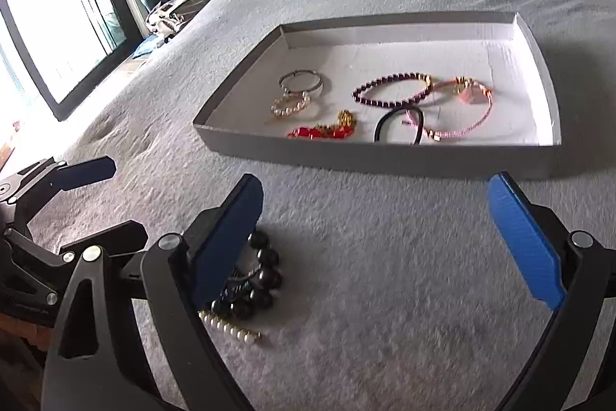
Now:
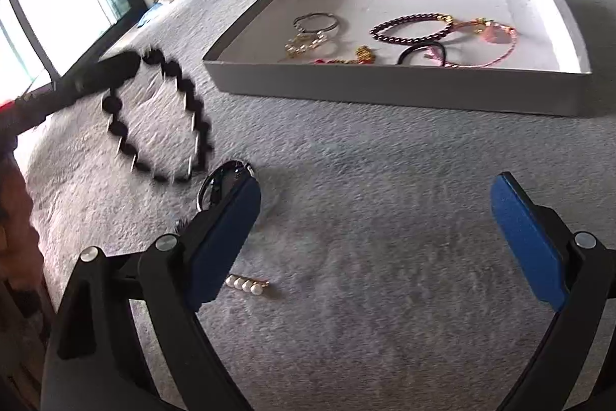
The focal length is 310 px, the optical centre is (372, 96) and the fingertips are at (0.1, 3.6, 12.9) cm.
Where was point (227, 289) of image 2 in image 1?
[224, 337]
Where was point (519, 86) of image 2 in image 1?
[489, 159]
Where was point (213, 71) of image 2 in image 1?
[203, 134]
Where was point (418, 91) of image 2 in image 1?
[393, 163]
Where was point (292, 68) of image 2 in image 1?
[276, 139]
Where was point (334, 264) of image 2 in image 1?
[316, 322]
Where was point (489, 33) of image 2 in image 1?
[467, 93]
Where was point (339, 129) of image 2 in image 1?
[321, 196]
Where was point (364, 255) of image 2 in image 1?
[342, 315]
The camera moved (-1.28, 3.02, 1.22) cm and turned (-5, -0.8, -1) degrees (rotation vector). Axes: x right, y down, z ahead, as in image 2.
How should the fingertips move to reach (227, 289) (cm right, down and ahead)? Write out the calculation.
Match in image 1: (224, 337)
Lens distortion: too large to triangulate
Depth ≈ 12.8 cm
Right of the camera ≈ -7.7 cm
Down from the camera ≈ 10.3 cm
From the fingertips = (right, down, depth) − fingertips = (-7.7, 10.3, 12.8) − (0.1, 3.6, 12.9) = (-7.8, 6.7, -0.1) cm
Would closing now pinch that exact spot? no
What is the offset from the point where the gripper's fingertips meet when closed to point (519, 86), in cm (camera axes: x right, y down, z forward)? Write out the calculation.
Match in image 1: (489, 159)
Lens distortion: too large to triangulate
Depth ≈ 17.0 cm
Right of the camera ≈ 8.8 cm
Down from the camera ≈ -0.6 cm
From the fingertips = (right, down, depth) − fingertips = (8.8, -0.6, 17.0) − (0.1, 3.6, 12.9) = (8.7, -4.2, 4.1) cm
Would closing now pinch that exact spot? no
